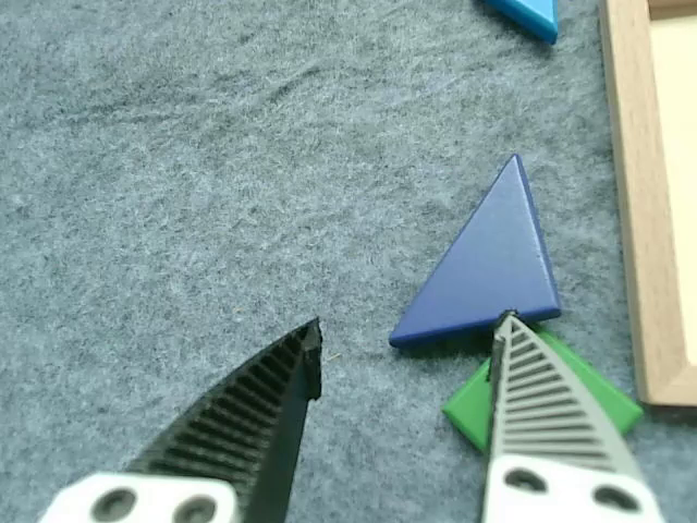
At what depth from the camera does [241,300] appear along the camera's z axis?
162mm

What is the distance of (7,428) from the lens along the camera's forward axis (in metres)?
0.174

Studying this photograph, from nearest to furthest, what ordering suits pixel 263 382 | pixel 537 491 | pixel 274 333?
1. pixel 537 491
2. pixel 263 382
3. pixel 274 333

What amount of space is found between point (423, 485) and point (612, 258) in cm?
8.2

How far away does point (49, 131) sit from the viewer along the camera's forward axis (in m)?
0.193

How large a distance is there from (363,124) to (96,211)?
104 mm

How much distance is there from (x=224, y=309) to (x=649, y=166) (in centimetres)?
13.2

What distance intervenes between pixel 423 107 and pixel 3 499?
195mm

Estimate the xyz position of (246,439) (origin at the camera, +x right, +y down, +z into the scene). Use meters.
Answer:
(-0.018, 0.032, 0.088)

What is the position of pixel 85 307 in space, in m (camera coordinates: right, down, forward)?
(-0.094, 0.017, 0.176)

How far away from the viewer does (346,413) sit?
5.76 inches

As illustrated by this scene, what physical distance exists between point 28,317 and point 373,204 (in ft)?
0.438

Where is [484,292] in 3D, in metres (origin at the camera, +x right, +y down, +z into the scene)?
(0.037, 0.008, 0.132)

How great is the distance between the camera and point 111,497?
7.4 cm

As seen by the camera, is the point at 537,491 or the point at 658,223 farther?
the point at 658,223

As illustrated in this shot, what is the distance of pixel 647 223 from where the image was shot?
130mm

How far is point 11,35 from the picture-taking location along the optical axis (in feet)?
0.670

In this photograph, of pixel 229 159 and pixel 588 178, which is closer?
pixel 588 178

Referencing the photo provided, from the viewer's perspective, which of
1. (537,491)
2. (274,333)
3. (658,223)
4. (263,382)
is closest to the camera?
(537,491)

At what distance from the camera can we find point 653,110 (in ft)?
0.438

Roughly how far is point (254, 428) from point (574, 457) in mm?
54

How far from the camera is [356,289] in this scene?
153 mm

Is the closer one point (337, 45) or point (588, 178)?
point (588, 178)
